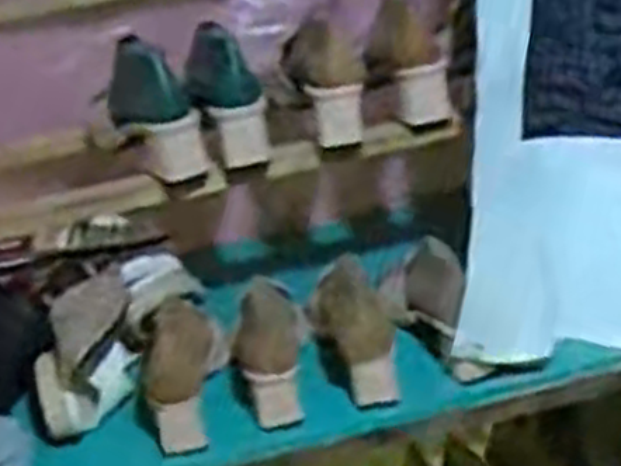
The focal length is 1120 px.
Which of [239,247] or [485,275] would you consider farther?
[239,247]

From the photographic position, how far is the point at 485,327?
1.23m

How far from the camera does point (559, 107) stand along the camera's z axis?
1.19m

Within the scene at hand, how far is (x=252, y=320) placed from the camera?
4.124 feet

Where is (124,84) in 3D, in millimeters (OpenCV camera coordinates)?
(-195, -156, 1163)

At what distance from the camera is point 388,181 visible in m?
1.57

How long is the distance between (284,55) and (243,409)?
1.267 ft

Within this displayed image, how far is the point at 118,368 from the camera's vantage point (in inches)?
47.18

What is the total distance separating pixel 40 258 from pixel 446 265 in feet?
1.51

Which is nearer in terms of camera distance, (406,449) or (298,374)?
(298,374)

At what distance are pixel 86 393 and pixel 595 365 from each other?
53.1 cm

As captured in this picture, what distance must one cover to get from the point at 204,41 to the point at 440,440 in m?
0.77

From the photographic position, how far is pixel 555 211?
3.982 ft

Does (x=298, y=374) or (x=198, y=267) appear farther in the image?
(x=198, y=267)

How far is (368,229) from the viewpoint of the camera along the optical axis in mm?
1579

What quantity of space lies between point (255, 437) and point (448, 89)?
41.3 cm

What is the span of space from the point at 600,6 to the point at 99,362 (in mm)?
628

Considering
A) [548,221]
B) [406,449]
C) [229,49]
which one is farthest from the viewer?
[406,449]

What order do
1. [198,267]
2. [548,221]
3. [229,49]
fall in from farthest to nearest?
[198,267], [548,221], [229,49]

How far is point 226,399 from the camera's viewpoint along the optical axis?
46.54 inches

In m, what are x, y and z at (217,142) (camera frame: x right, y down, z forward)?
(-0.093, -0.090, 1.107)

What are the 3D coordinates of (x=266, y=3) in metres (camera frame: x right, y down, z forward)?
(-0.059, -0.306, 1.492)

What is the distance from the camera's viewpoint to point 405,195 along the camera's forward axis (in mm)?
1565
